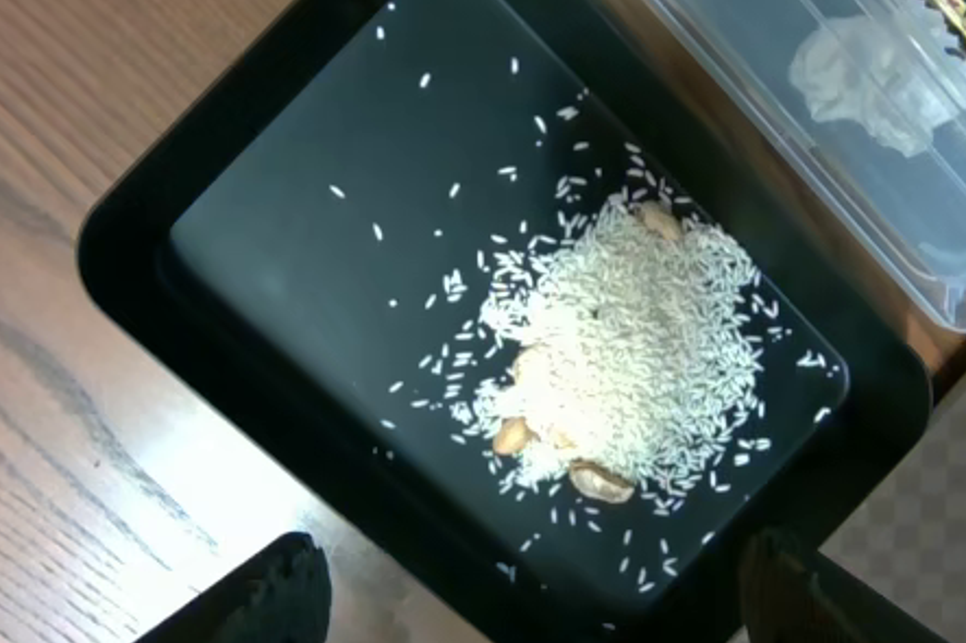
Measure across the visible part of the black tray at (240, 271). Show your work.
Real span ≈ 20.1 cm
Edges: (332, 505), (699, 126)
Span in pixels = √((699 − 332)² + (505 − 126)²) = 528 px
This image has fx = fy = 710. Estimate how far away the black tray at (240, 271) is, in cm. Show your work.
Distance = focal length × real span ÷ span in pixels = 710 × 20.1 ÷ 528 = 27.0 cm
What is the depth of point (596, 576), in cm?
30.3
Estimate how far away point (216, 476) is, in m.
0.280
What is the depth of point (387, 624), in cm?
29.7
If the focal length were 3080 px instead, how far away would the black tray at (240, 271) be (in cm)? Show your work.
Distance = focal length × real span ÷ span in pixels = 3080 × 20.1 ÷ 528 = 117.3 cm
